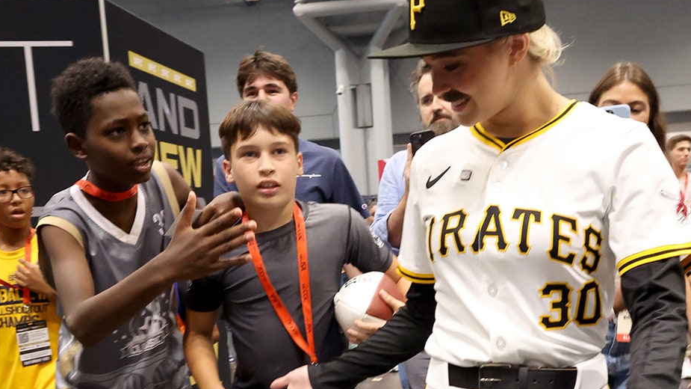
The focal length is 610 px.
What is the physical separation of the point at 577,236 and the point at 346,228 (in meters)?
1.03

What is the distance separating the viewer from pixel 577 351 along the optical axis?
4.15 feet

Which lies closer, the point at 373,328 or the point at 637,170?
the point at 637,170

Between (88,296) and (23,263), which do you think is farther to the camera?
(23,263)

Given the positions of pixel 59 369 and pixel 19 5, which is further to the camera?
pixel 19 5

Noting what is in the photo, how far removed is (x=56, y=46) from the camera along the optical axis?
3275mm

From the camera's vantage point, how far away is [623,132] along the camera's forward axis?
124 centimetres

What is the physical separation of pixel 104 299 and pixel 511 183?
1054mm

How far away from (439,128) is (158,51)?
2.00 m

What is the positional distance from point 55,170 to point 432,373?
265 cm

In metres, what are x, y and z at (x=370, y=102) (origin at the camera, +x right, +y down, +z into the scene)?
(0.51, -1.89, 12.58)

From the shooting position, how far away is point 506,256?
4.16ft

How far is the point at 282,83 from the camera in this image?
302cm

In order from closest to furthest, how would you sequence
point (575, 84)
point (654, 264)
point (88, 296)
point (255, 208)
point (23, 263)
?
1. point (654, 264)
2. point (88, 296)
3. point (255, 208)
4. point (23, 263)
5. point (575, 84)

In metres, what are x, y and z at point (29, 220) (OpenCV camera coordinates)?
(-1.59, 0.13, 3.08)

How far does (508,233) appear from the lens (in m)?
1.27

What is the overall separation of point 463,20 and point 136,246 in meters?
1.27

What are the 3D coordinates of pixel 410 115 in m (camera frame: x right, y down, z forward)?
(1.51, -1.83, 14.20)

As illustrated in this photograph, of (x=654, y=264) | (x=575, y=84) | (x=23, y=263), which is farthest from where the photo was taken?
(x=575, y=84)

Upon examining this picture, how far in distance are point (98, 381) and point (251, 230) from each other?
0.85 meters

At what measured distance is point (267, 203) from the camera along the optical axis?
6.54ft

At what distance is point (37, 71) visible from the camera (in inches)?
128

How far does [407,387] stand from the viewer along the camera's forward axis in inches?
117
